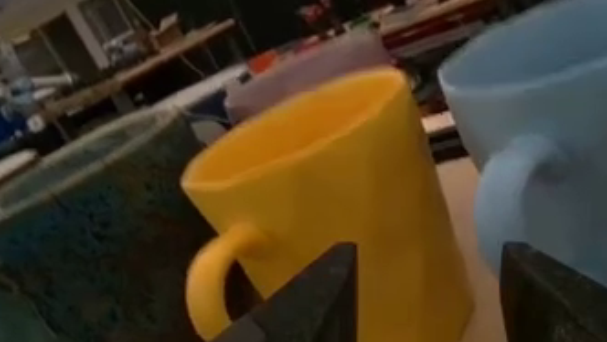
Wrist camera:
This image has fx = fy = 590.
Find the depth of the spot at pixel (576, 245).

Roughly 15.9 centimetres from the viewpoint.

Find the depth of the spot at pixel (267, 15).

Roughly 433.7 centimetres from the viewpoint.

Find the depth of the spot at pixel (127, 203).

Roughly 24.7 centimetres from the viewpoint.

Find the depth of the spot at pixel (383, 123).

Roughly 19.8 centimetres from the viewpoint.

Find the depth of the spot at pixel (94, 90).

Roughly 363.3 centimetres from the viewpoint.

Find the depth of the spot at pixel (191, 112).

Roughly 29.2 centimetres from the viewpoint.

